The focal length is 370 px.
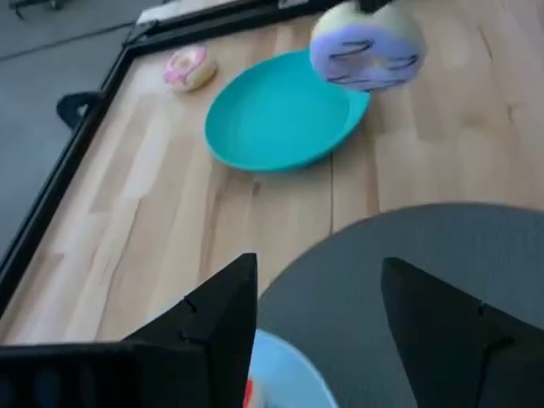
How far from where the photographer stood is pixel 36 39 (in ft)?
10.440

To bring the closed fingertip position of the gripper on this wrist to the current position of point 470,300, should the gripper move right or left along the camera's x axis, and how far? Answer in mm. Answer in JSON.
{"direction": "right", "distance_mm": 27}

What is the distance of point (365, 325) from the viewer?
27.5 centimetres

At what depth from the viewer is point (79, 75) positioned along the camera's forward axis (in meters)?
2.593

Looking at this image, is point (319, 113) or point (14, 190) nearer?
point (319, 113)

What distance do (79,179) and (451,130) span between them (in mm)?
462

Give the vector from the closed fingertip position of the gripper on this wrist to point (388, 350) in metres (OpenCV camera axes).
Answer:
(0.068, 0.086, 0.151)

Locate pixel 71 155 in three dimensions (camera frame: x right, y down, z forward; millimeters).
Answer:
(-275, -66, 519)

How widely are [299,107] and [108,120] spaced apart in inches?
12.07

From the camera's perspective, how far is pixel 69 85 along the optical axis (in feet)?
8.365

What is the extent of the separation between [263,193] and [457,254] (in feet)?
0.637

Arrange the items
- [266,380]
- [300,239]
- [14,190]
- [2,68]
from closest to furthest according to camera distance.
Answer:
[266,380] < [300,239] < [14,190] < [2,68]

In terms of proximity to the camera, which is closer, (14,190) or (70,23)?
(14,190)

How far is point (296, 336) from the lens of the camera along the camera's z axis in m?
0.288

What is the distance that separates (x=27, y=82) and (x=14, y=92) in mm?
119

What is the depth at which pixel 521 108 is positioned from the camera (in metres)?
0.344

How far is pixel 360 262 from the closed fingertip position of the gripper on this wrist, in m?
0.208

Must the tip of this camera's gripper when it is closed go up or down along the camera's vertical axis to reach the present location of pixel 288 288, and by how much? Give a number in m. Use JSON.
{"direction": "down", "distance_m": 0.052}

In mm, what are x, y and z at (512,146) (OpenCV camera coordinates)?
(221, -52, 323)

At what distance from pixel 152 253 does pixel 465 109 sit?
14.00 inches

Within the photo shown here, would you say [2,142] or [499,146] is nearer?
[499,146]

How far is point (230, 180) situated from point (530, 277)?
0.294m

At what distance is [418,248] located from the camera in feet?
0.970

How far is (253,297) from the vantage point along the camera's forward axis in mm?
93

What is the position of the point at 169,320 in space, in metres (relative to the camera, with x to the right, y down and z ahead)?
(-0.018, 0.021, 0.067)

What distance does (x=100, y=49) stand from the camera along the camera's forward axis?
2.746 m

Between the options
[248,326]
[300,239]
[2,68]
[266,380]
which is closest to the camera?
[248,326]
